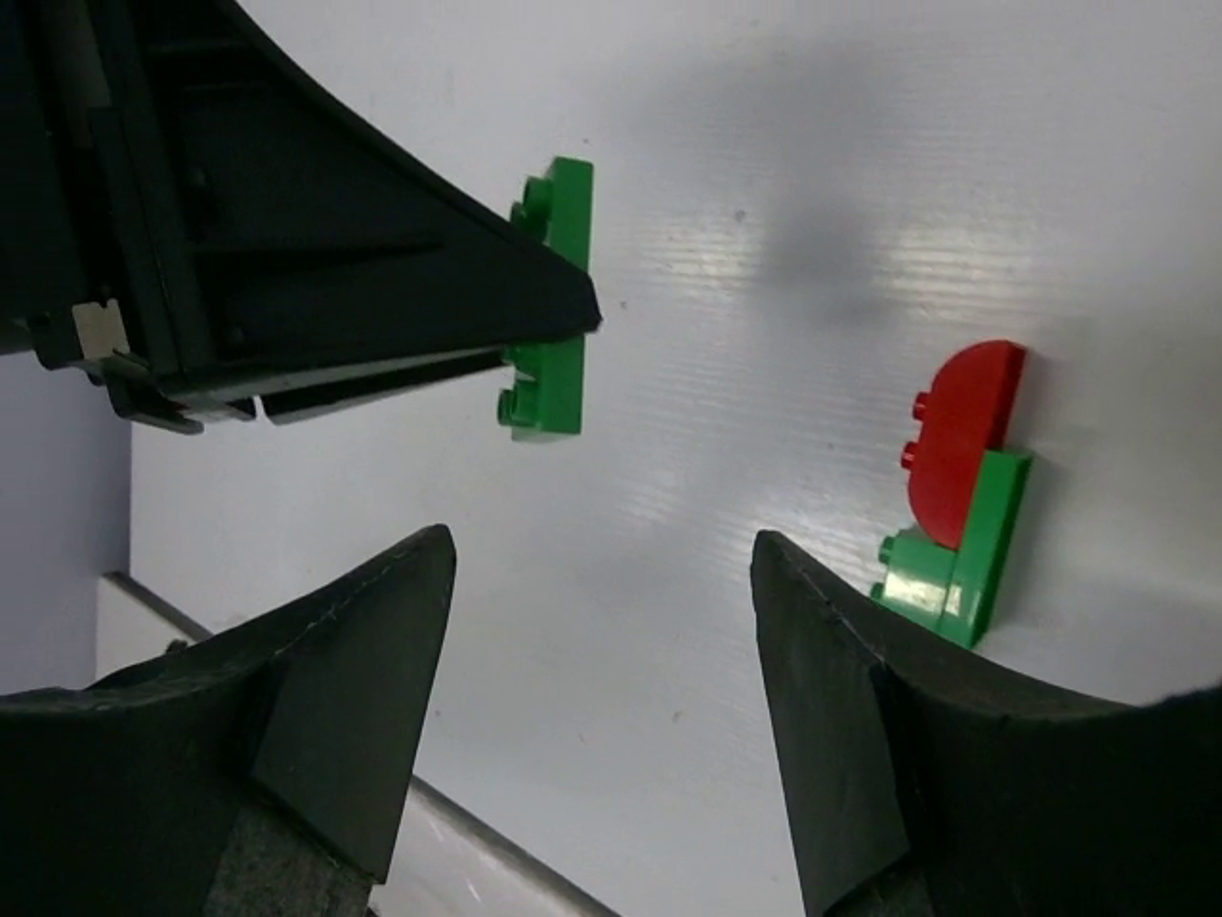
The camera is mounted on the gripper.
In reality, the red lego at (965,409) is 21 mm wide.
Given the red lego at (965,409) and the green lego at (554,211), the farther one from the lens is the red lego.
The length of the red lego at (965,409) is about 58 mm.
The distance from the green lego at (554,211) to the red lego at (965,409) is 134 mm.
